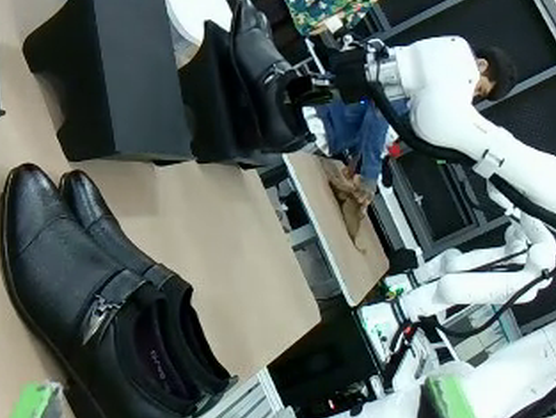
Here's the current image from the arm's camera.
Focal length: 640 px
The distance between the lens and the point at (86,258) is 52.7 cm.
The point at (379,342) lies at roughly 224.8 cm from the camera.
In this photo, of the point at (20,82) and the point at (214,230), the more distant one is the point at (214,230).
